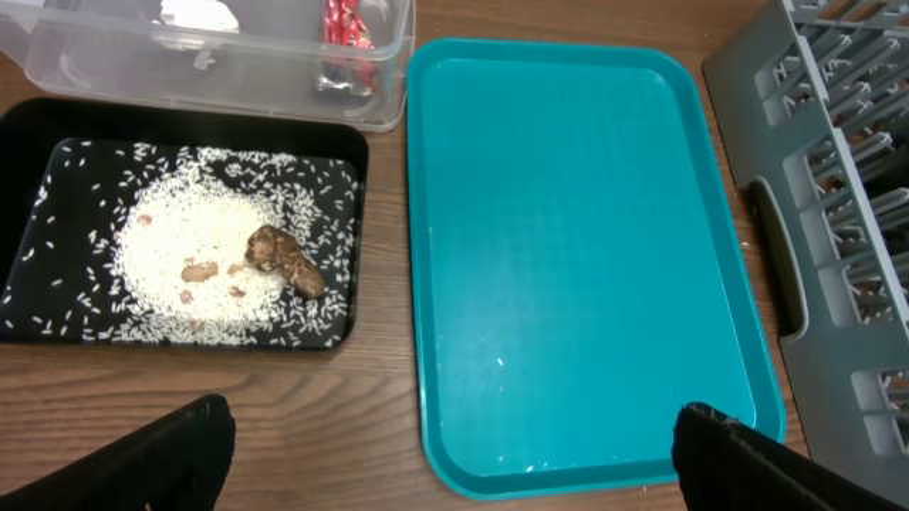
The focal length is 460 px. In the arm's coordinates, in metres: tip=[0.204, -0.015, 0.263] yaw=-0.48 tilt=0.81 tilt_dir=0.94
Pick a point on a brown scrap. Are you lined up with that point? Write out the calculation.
Brown scrap: at (273, 247)
Spot straight below the gripper: (397, 421)
Gap right in the picture ≈ -0.100 m
Gap up in the picture ≈ 0.121 m
Picture right, in the arm's axes = (cos(yaw), sin(yaw)) = (cos(-0.48), sin(-0.48)) = (0.887, -0.462)
Picture up, in the arm's axes = (-sin(yaw), cos(yaw)) = (0.462, 0.887)
Move = gap right × picture right + gap up × picture up = -0.100 × (0.887, -0.462) + 0.121 × (0.462, 0.887) = (-0.033, 0.154) m
Goal = tip + move = (0.204, -0.015) + (-0.033, 0.154) = (0.171, 0.139) m
Length of the move = √((-0.033)² + 0.154²) = 0.157 m
Lined up (within 0.02 m)? 0.157 ≥ 0.02, so no
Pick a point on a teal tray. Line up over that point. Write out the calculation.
Teal tray: at (588, 321)
Spot straight below the gripper: (397, 421)
Gap right in the picture ≈ 0.158 m
Gap up in the picture ≈ 0.082 m
Picture right, in the arm's axes = (cos(yaw), sin(yaw)) = (cos(-0.48), sin(-0.48)) = (0.887, -0.462)
Picture up, in the arm's axes = (-sin(yaw), cos(yaw)) = (0.462, 0.887)
Move = gap right × picture right + gap up × picture up = 0.158 × (0.887, -0.462) + 0.082 × (0.462, 0.887) = (0.178, 0.000) m
Goal = tip + move = (0.204, -0.015) + (0.178, 0.000) = (0.382, -0.015) m
Length of the move = √(0.178² + 0.000²) = 0.178 m
Lined up before the move (within 0.02 m)? 0.178 ≥ 0.02, so no
